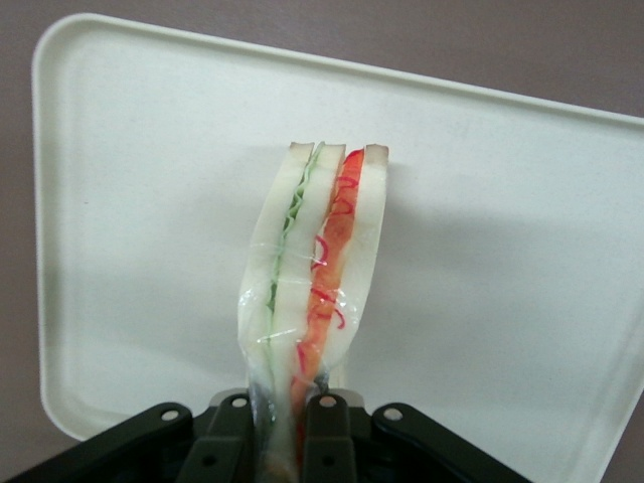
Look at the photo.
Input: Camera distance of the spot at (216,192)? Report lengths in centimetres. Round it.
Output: about 23 cm
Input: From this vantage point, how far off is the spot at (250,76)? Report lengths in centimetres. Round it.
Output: about 21 cm
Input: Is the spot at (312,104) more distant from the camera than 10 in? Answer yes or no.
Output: no
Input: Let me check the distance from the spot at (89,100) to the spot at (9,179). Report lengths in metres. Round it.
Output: about 0.07 m
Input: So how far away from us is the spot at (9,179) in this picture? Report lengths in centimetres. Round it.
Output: about 23 cm
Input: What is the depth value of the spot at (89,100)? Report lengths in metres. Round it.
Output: about 0.22 m
